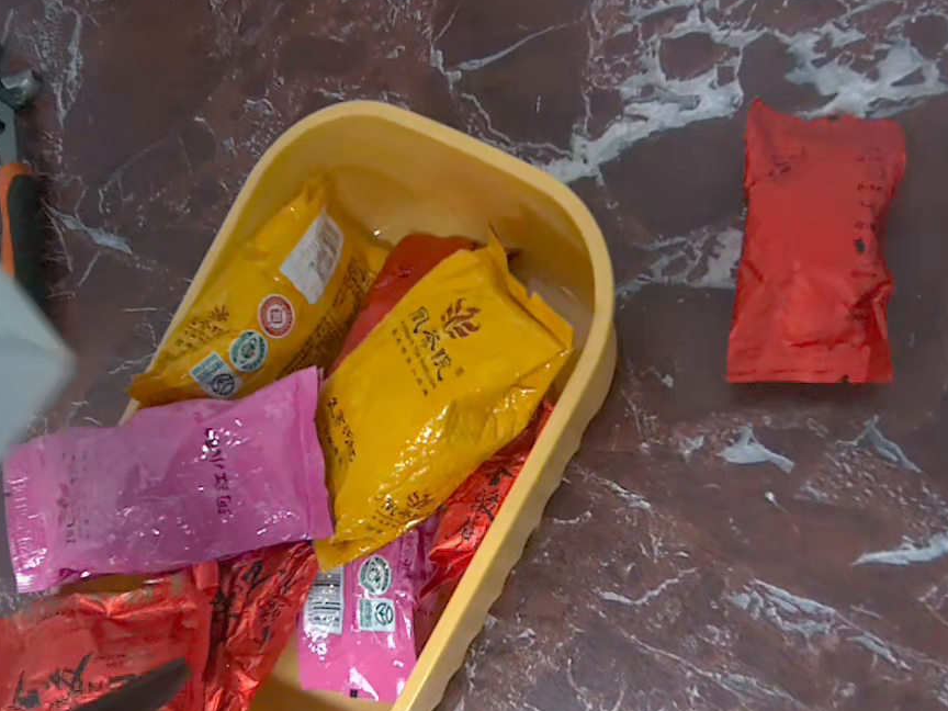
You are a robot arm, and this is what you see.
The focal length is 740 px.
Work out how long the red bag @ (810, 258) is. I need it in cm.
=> 9.2 centimetres.
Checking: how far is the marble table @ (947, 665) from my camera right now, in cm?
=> 24.5 centimetres.
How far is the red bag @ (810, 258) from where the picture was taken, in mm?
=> 250 millimetres.
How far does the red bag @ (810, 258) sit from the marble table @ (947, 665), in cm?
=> 13.4 centimetres.
